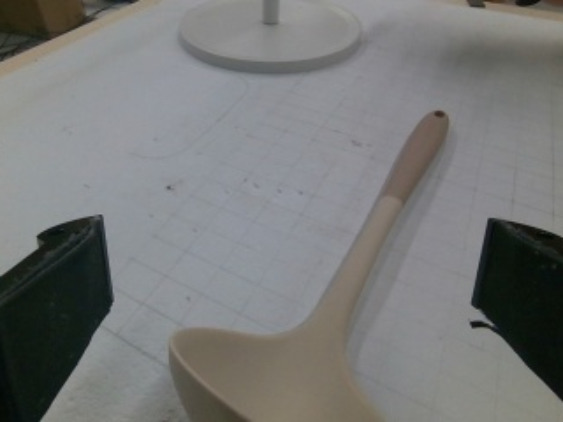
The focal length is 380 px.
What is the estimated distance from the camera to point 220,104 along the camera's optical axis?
34.1 centimetres

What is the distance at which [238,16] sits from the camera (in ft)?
1.471

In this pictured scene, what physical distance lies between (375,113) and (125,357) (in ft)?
0.924

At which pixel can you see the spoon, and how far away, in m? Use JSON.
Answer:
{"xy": [338, 299], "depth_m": 0.197}

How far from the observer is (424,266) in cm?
21.8

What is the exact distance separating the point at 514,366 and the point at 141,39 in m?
0.479

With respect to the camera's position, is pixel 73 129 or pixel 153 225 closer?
pixel 153 225

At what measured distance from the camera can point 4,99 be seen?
1.082ft

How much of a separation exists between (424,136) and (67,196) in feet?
0.849

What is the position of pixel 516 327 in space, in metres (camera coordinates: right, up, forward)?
(0.050, -0.025, 0.086)

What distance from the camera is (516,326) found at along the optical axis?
0.282ft

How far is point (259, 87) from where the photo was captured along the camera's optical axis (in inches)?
14.50

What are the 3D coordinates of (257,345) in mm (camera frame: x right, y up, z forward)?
(-11, -59, 167)

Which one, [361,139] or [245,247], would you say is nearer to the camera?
[245,247]

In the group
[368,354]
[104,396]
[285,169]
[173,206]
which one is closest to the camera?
[104,396]

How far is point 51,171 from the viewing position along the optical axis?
0.258 m

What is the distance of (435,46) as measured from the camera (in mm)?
471

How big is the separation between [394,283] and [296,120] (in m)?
0.174
